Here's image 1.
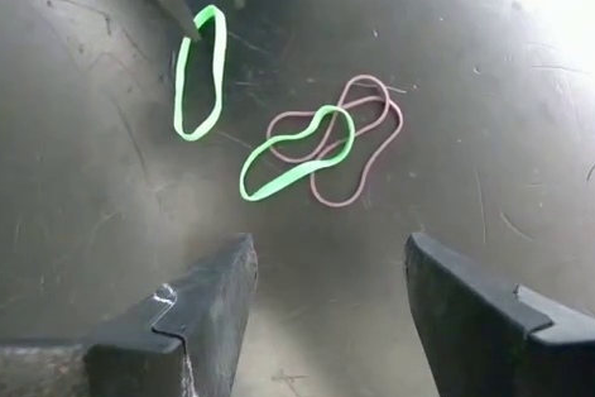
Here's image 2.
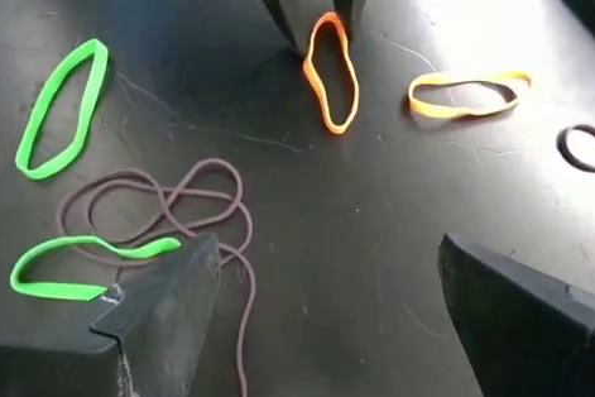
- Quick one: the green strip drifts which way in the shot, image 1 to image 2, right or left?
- Left.
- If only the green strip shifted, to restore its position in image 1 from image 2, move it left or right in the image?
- Right.
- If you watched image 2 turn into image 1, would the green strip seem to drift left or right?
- Right.
